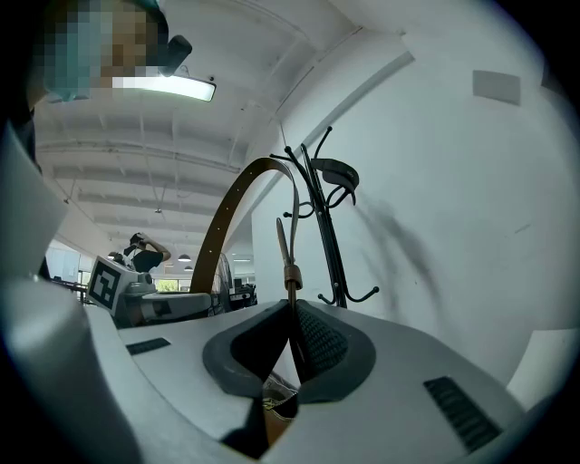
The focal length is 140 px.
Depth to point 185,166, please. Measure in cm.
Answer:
247 cm.
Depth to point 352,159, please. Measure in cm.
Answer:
71 cm.
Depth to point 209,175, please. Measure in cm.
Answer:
295 cm.
